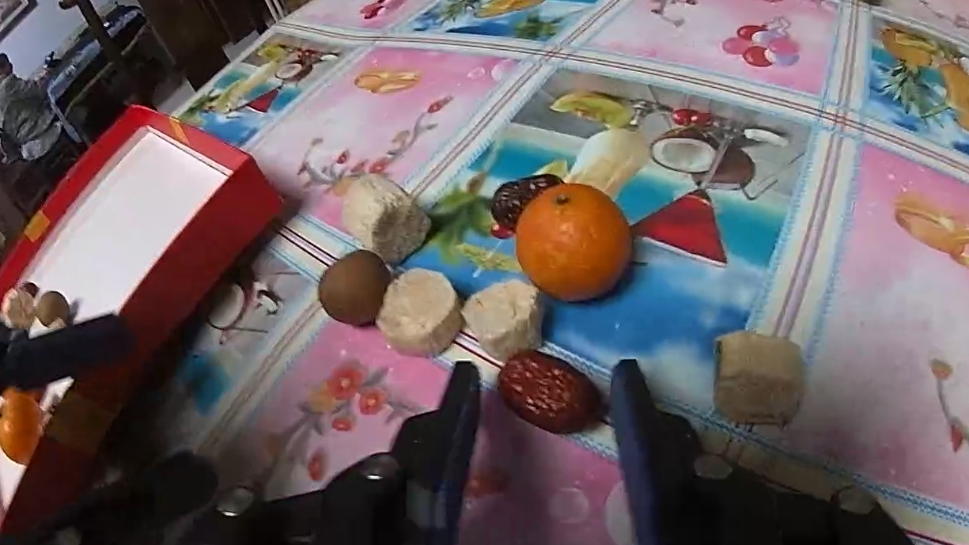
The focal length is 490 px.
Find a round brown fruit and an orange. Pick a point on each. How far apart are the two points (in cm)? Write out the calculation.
Round brown fruit: at (356, 281), depth: about 14.4 cm
Orange: at (571, 235), depth: about 12.9 cm
Gap in the image plane: about 6.7 cm
Depth gap = 14.4 - 12.9 = 1.5 cm
Distance = sqrt(gap in the image plane^2 + depth gap^2) = sqrt(6.7^2 + 1.5^2) = 6.9 cm
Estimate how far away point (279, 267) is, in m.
0.183
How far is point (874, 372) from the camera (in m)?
0.112
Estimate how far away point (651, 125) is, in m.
0.190
